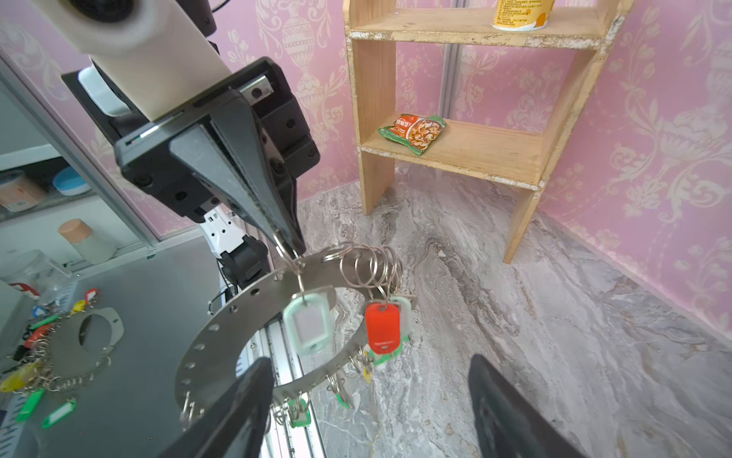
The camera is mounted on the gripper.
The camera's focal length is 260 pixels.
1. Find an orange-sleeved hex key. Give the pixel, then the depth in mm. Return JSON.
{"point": null, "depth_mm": null}
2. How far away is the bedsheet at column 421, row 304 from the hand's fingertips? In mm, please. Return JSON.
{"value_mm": null}
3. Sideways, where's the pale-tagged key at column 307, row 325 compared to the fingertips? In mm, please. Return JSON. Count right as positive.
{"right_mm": -28}
